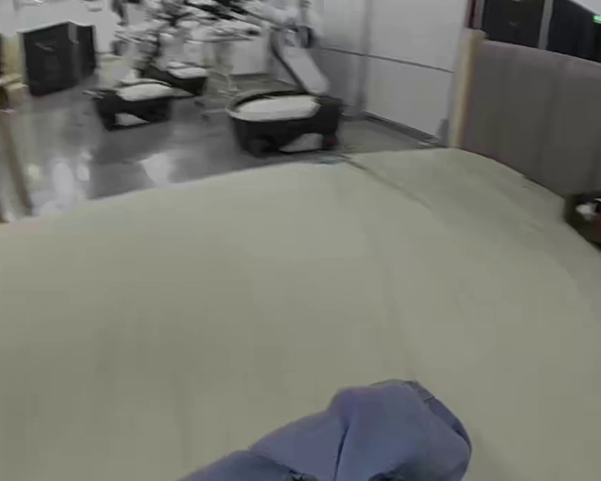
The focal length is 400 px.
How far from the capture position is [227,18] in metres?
2.385

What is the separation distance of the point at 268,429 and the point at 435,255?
0.393 metres

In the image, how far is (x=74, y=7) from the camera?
5784 mm

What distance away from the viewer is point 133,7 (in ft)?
9.298

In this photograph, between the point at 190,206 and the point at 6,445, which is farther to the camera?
the point at 190,206

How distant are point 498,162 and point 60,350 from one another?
3.531 feet

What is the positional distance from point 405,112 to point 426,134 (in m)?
0.282

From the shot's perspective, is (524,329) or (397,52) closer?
(524,329)

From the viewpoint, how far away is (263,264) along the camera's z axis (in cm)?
58.6

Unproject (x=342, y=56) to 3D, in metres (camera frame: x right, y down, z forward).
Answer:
(0.353, -1.693, 3.389)

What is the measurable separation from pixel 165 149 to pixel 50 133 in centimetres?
207.9

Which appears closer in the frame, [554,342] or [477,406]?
[477,406]

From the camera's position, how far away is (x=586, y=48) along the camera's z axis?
331.7 cm

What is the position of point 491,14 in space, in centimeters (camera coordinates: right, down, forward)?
(198.7, -252.8, 356.0)

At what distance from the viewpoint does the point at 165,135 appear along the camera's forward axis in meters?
3.111

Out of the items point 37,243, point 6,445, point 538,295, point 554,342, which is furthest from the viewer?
point 37,243

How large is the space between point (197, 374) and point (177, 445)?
89 millimetres

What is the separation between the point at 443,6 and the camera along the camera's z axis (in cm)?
230.1

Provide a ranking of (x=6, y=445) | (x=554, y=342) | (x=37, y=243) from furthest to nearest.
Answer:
1. (x=37, y=243)
2. (x=554, y=342)
3. (x=6, y=445)

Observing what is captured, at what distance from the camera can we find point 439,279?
0.546m

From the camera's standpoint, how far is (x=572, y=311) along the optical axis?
472mm

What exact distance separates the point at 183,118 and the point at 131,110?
21.34 inches

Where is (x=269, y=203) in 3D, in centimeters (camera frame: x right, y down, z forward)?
(-6.2, -7.4, 78.2)
